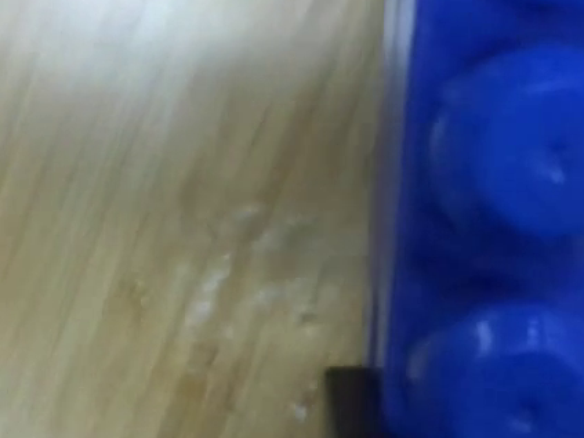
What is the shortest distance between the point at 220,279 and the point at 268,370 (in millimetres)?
24

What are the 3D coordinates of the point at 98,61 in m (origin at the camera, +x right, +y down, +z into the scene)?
(-0.041, -0.033, 0.220)

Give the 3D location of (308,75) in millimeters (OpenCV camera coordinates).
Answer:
(4, -30, 221)

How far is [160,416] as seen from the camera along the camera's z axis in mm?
230

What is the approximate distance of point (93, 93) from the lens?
22.1 centimetres

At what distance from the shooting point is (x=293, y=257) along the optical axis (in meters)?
0.225

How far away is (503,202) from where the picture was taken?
0.415 ft

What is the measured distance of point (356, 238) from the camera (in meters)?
0.225

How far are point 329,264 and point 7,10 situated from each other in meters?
0.087

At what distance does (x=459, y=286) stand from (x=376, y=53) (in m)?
0.090

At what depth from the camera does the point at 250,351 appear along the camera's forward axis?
22.8cm

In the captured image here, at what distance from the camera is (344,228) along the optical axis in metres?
0.225

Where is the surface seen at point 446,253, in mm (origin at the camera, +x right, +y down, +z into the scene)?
(22, 5, 141)

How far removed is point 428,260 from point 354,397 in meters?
0.025

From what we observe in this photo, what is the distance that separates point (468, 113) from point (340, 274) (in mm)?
101

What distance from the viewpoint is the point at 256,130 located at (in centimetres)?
22.2

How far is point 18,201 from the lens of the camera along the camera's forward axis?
22.4 centimetres
